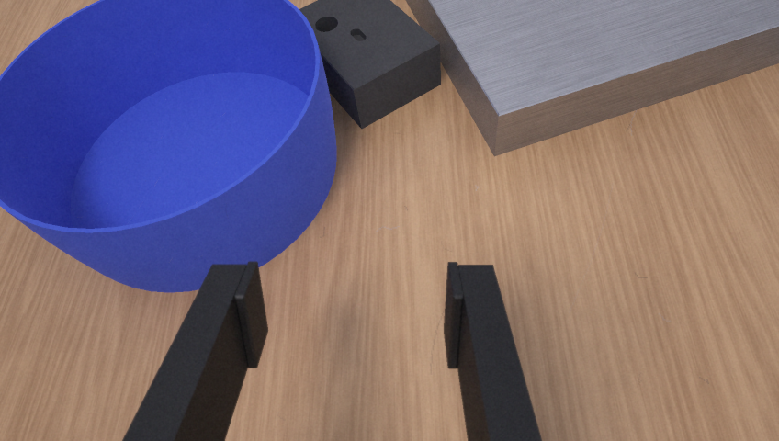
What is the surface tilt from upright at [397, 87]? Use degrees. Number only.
0
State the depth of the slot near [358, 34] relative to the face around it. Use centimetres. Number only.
0.4
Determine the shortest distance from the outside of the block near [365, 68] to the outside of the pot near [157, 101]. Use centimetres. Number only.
0.6
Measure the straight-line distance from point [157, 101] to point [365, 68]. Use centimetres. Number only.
12.1
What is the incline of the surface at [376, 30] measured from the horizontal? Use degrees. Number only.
0
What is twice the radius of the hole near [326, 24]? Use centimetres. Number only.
1.2
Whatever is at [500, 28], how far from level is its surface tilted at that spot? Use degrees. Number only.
0
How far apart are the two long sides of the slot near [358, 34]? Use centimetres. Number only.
0.5
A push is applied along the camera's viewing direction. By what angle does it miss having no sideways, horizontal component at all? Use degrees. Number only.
32
